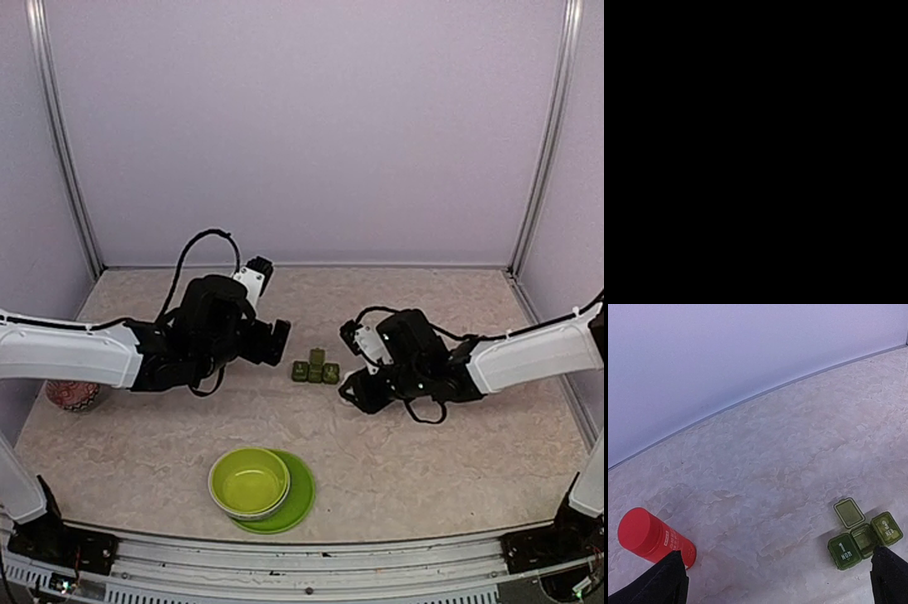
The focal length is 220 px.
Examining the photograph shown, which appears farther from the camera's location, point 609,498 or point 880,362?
point 880,362

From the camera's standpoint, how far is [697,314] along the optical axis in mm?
355

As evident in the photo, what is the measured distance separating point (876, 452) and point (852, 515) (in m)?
0.125

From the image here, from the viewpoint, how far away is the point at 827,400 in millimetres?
426

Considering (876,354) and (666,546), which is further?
(876,354)

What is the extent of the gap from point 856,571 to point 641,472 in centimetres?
42.7

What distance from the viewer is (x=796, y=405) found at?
43.7 centimetres

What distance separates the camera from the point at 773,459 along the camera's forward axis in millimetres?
362

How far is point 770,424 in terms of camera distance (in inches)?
16.43

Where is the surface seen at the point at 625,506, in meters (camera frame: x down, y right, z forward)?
(0.101, -0.261, 0.374)

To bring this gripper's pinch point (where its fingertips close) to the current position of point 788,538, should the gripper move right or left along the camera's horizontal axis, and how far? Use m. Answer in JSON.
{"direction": "right", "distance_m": 0.030}

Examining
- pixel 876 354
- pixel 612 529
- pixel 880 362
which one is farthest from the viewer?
pixel 876 354

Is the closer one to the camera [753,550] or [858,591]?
[858,591]

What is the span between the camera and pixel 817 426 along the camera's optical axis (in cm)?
38.7

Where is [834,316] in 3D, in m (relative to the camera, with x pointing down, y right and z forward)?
(-0.335, 0.178, 0.443)

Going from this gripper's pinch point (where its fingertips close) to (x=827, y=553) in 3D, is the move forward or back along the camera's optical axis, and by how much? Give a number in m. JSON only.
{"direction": "forward", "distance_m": 0.151}

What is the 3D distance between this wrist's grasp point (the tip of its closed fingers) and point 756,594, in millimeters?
184

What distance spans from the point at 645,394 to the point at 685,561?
346mm

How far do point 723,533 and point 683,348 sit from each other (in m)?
0.349

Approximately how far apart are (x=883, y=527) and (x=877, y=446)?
0.501 feet

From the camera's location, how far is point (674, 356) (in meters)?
0.395

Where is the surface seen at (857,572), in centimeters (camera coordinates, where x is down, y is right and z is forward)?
(14.2, 11.6, 21.8)

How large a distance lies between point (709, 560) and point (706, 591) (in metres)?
0.045

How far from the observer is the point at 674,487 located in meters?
0.373

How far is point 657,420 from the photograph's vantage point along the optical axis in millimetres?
474

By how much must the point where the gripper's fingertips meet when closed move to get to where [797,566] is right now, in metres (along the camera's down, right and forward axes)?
(0.087, 0.037, 0.150)

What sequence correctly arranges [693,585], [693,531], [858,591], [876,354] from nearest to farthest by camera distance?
[858,591] → [693,585] → [693,531] → [876,354]
